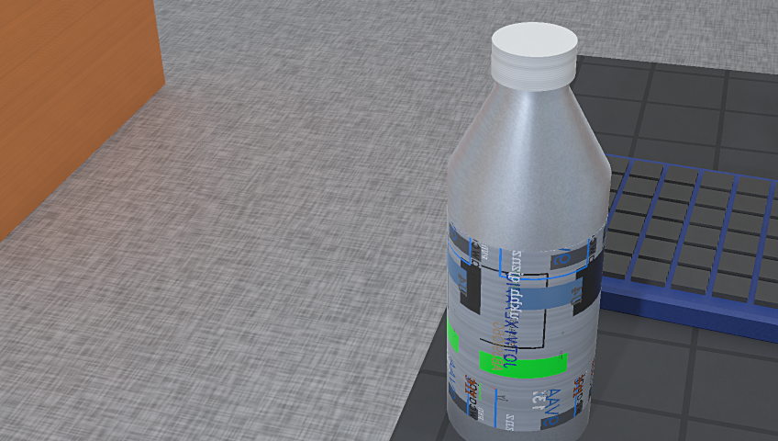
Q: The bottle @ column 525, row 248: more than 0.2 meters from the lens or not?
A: Yes
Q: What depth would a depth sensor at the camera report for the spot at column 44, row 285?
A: 1.96 meters
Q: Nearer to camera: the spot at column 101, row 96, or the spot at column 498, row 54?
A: The spot at column 498, row 54
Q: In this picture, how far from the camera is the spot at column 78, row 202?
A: 2.18 meters
